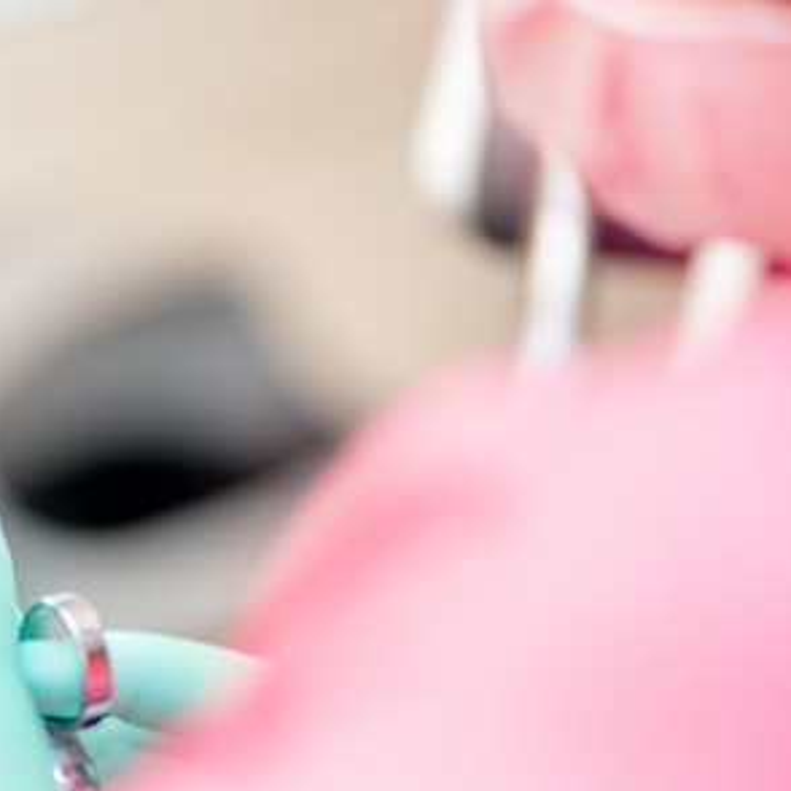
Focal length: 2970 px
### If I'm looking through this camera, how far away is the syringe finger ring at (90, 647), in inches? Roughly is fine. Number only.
26

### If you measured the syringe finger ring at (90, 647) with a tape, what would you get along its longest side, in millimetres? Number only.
30

